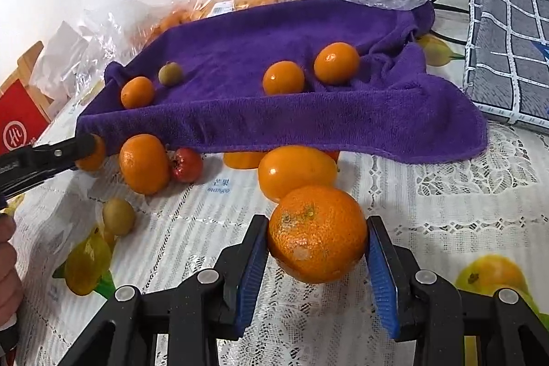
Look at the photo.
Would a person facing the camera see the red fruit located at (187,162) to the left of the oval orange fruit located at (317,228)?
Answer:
No.
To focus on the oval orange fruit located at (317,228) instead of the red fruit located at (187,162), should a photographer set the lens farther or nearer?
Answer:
Nearer.
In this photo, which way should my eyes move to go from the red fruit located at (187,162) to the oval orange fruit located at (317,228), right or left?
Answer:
Right.
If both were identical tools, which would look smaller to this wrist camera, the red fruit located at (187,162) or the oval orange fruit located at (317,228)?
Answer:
The red fruit.
